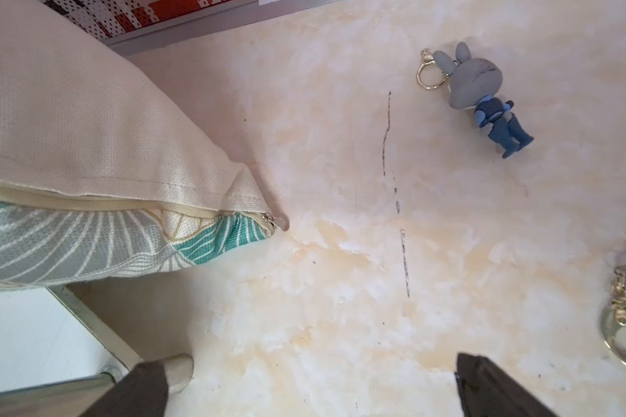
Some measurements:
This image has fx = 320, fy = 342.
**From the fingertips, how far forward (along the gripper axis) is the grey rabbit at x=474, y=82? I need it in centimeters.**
15.1 centimeters

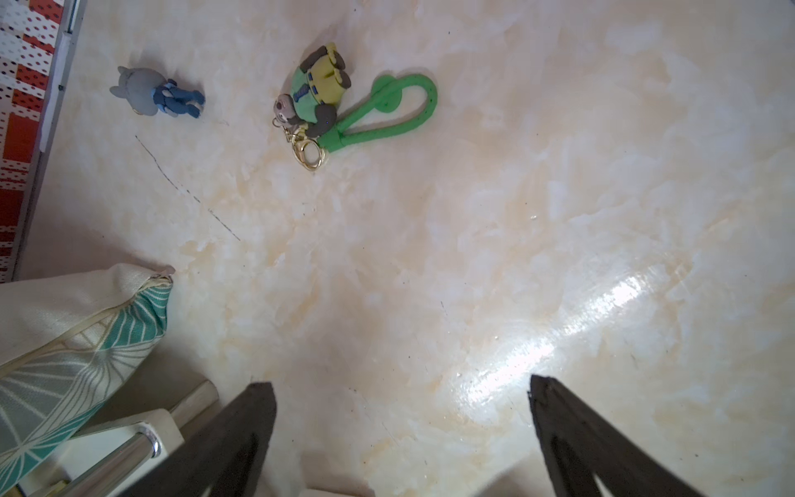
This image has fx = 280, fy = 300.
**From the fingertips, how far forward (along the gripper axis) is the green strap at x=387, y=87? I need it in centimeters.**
15.6 centimeters

